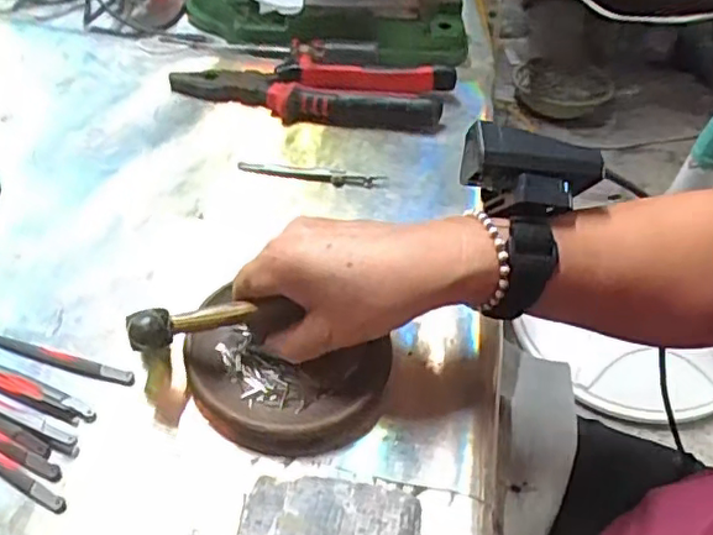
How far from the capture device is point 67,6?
0.67m

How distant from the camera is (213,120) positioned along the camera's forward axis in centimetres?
54.3

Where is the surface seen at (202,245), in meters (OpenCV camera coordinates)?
(-0.103, -0.015, 0.463)

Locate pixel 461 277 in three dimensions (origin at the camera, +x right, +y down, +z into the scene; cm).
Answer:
(5.1, 0.5, 33.9)

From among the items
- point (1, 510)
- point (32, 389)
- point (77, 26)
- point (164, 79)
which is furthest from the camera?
point (77, 26)

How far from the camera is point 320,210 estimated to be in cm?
48.7

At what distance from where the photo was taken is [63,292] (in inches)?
16.88

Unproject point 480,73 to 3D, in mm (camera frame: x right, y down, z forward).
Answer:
(115, -180, 649)

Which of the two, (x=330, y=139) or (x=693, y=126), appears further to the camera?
(x=693, y=126)

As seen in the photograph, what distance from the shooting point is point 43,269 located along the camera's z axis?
0.44 m

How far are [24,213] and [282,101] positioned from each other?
0.21 metres

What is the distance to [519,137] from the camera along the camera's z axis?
35.7cm

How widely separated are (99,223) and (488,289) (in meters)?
0.28

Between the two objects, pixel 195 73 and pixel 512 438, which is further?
pixel 195 73

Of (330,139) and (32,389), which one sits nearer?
(32,389)

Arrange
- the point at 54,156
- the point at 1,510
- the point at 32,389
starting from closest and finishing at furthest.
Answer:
the point at 1,510
the point at 32,389
the point at 54,156

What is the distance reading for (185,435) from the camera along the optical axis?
38.1 cm

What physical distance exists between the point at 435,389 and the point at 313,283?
106 mm

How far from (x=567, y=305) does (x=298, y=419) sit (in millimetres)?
158

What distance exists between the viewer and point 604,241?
14.32 inches

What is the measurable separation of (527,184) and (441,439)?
5.68 inches

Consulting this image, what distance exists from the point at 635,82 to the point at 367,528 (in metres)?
1.50

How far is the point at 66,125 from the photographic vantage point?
537mm
